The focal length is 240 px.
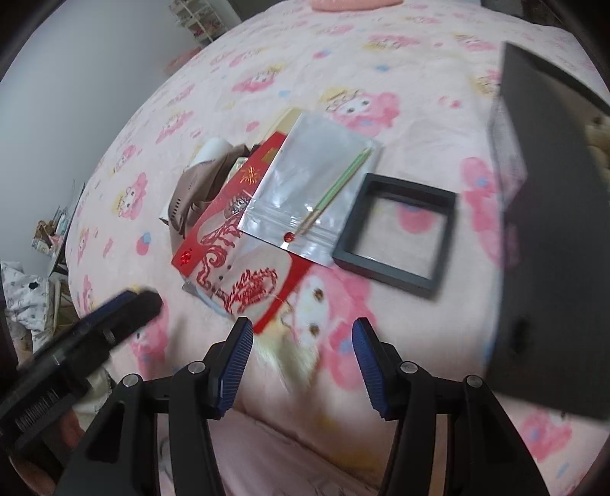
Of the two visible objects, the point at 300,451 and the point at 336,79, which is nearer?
the point at 300,451

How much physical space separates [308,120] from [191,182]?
11.4cm

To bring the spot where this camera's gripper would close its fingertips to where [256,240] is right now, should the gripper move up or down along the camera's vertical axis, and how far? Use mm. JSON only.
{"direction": "up", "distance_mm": 51}

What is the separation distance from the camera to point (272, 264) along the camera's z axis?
16.4 centimetres

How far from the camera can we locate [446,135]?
15.7cm

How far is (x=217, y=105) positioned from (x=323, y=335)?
36.7 cm

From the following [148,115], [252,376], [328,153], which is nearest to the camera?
[252,376]

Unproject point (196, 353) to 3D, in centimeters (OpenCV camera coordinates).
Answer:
(-8.9, 7.8, 17.4)

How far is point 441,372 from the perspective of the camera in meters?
0.11

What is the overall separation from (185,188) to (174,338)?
0.447 ft

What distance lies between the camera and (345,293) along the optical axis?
14.9cm

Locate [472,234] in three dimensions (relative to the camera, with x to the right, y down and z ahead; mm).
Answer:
(115, -18, 127)

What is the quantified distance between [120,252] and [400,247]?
0.34 metres

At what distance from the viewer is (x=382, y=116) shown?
18.7cm

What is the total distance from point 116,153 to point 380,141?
655 mm

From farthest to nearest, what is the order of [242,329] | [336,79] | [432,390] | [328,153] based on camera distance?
1. [336,79]
2. [328,153]
3. [242,329]
4. [432,390]

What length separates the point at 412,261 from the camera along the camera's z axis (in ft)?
0.46

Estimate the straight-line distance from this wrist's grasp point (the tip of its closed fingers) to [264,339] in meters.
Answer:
0.04

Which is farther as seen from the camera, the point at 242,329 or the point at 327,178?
the point at 327,178

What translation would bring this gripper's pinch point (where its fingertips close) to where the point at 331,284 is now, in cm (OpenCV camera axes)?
(1.9, -2.1, 2.6)

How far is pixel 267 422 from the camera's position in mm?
139

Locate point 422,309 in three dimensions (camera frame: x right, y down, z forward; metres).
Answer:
(0.074, 0.029, 0.129)

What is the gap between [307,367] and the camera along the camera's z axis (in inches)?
5.60

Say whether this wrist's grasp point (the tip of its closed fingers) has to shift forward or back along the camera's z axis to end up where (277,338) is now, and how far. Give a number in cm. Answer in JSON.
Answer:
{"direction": "forward", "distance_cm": 2.6}

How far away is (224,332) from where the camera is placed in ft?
0.57

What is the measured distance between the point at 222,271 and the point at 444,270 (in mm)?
151

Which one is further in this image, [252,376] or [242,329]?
[252,376]
